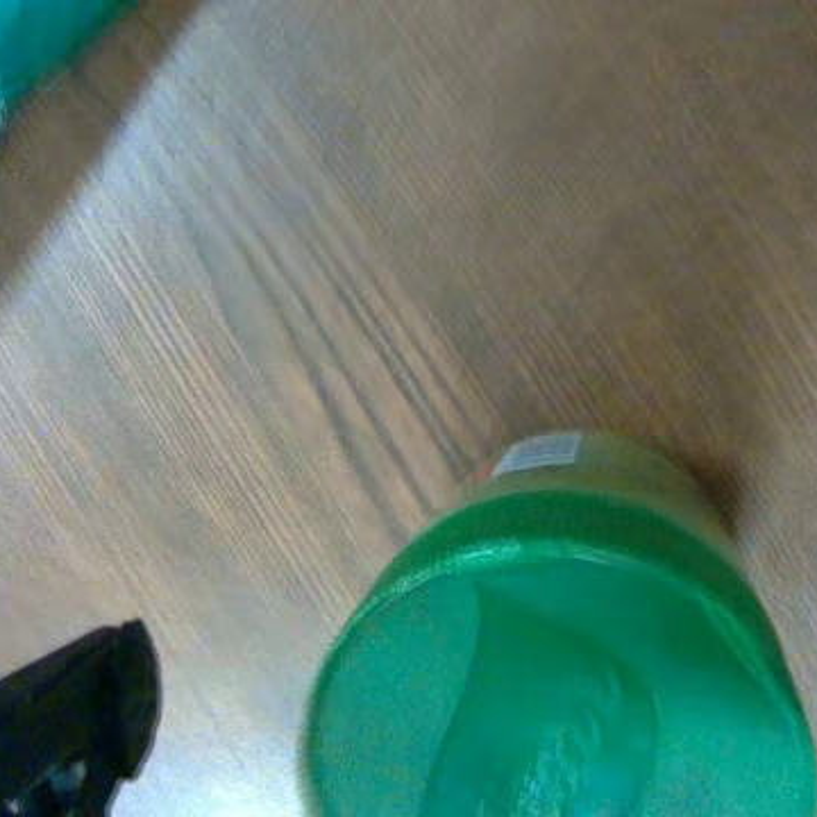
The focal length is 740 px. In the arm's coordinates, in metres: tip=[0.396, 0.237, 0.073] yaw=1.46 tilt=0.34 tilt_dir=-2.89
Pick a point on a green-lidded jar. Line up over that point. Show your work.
Green-lidded jar: pixel (554, 681)
Spot straight below the gripper: (503, 642)
Offset right in the picture ~ 0.008 m
Offset up in the picture ~ -0.005 m
Picture right, in the arm's axes = (cos(yaw), sin(yaw)) = (cos(1.46), sin(1.46)) = (0.111, 0.994)
Picture up, in the arm's axes = (-sin(yaw), cos(yaw)) = (-0.994, 0.111)
Move = offset right * picture right + offset up * picture up = 0.008 * (0.111, 0.994) + (-0.005) * (-0.994, 0.111) = (0.006, 0.007) m
Goal = tip + move = (0.396, 0.237) + (0.006, 0.007) = (0.402, 0.244) m
Length of the move = sqrt(0.006**2 + 0.007**2) = 0.009 m
Lined up to begin with (within 0.02 m)? 0.009 < 0.02, so yes
